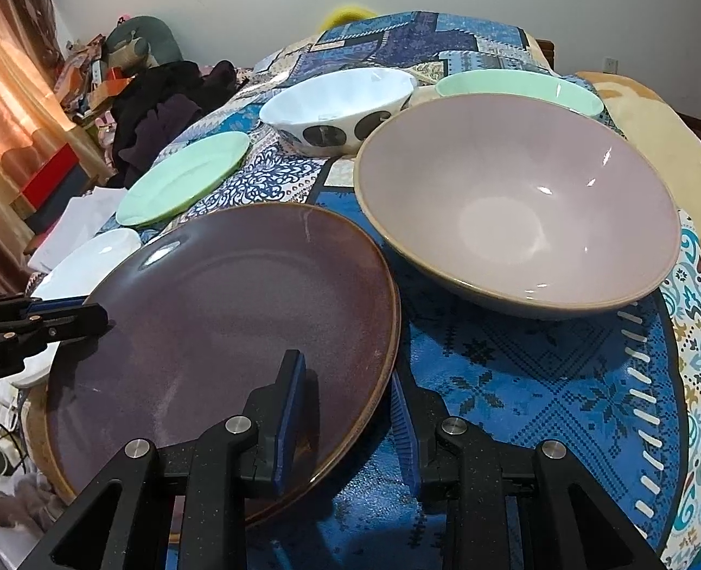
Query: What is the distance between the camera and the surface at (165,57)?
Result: 119.9 centimetres, roughly.
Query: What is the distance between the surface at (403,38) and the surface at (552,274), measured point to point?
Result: Around 62.3 centimetres, point to point.
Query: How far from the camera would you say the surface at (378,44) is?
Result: It's about 59.0 centimetres away.
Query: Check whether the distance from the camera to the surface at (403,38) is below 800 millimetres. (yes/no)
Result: yes
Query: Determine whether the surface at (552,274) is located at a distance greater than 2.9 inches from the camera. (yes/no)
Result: yes
